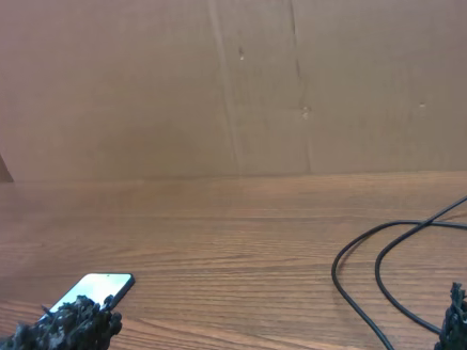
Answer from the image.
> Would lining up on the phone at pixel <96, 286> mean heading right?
no
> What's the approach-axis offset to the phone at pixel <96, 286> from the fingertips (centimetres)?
26.1 cm
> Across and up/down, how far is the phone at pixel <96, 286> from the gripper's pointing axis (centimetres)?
left by 22.4 cm; down by 21.1 cm
